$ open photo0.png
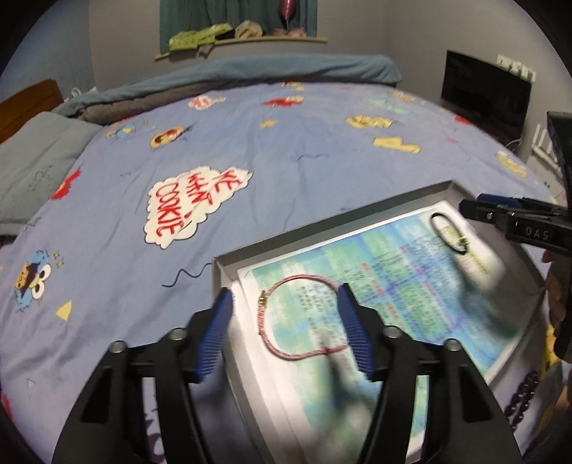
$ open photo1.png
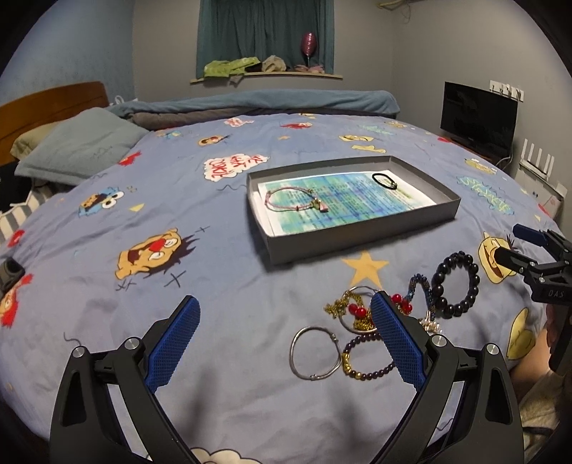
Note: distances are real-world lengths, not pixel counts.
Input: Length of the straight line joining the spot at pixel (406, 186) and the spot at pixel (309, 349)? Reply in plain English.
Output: The direct distance between the spot at pixel (406, 186) and the spot at pixel (309, 349) works out to 13.1 inches.
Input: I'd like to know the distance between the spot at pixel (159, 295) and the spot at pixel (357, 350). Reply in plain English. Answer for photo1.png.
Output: The straight-line distance between the spot at pixel (159, 295) and the spot at pixel (357, 350) is 7.5 inches.
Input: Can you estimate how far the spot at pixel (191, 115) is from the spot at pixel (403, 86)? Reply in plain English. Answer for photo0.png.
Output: Between the spot at pixel (403, 86) and the spot at pixel (191, 115), the distance is 80.2 inches.
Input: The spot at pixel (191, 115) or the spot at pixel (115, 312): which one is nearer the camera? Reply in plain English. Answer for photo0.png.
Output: Of the spot at pixel (191, 115) and the spot at pixel (115, 312), the camera is closer to the spot at pixel (115, 312).
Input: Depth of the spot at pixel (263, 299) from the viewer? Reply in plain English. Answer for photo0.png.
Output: Along the camera's viewing axis, the spot at pixel (263, 299) is 6.7 inches out.
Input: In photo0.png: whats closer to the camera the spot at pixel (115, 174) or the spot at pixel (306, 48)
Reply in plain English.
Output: Checking the spot at pixel (115, 174) against the spot at pixel (306, 48), the one with less depth is the spot at pixel (115, 174).
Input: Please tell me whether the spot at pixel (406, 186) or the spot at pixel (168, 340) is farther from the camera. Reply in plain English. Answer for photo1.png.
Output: Comparing the spot at pixel (406, 186) with the spot at pixel (168, 340), the object at greater depth is the spot at pixel (406, 186).
